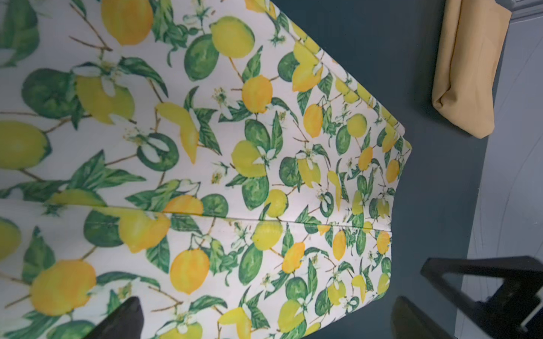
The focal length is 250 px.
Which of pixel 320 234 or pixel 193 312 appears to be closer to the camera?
pixel 193 312

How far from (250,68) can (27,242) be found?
143mm

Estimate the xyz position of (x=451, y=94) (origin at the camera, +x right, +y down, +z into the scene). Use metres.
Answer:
(0.229, -0.089, 0.328)

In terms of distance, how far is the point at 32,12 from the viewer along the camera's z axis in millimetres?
102

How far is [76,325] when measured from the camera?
121 millimetres

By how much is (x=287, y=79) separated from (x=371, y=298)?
25.2cm

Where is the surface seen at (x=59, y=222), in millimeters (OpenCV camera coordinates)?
(-97, 23, 113)

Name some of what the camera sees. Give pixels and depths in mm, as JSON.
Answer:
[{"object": "mustard skirt", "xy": [467, 50], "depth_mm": 328}]

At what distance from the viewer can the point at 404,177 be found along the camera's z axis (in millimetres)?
324

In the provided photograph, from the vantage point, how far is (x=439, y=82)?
13.15 inches

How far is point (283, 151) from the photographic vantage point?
0.622ft

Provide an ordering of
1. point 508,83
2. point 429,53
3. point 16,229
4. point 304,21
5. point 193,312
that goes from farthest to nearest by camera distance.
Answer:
point 508,83 > point 429,53 > point 304,21 > point 193,312 > point 16,229

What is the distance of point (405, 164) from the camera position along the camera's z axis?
1.016 feet

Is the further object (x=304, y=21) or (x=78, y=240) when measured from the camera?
(x=304, y=21)

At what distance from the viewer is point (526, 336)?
188 millimetres

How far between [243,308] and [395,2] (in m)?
0.309

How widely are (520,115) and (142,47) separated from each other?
727 mm

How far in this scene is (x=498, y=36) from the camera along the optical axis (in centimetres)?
41.8
